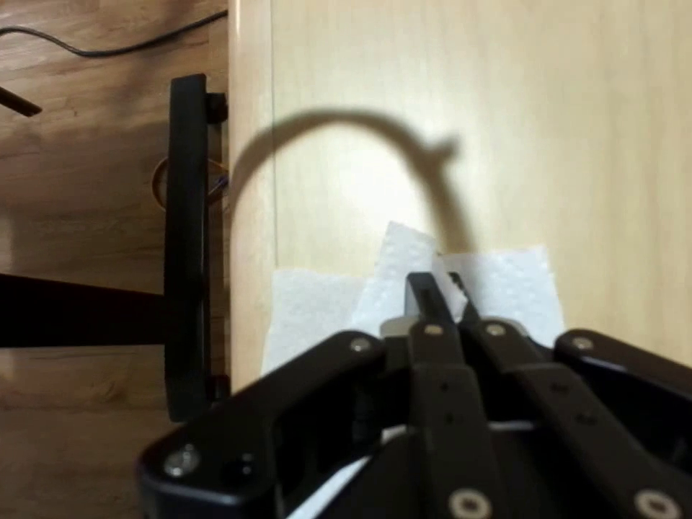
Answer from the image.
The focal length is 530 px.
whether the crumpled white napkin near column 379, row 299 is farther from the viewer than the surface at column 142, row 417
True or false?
false
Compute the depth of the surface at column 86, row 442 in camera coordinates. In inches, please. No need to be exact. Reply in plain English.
Relative to the camera, the surface at column 86, row 442 sits at a depth of 42 inches.
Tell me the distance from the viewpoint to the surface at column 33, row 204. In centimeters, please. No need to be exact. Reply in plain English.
Measured from the camera, the surface at column 33, row 204 is 119 centimeters away.
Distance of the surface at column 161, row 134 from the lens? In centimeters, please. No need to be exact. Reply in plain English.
From the viewpoint of this photo, the surface at column 161, row 134 is 113 centimeters away.
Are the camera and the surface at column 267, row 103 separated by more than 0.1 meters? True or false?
true
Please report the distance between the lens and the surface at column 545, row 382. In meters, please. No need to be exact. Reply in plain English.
The z-distance from the camera to the surface at column 545, row 382 is 0.10 meters.
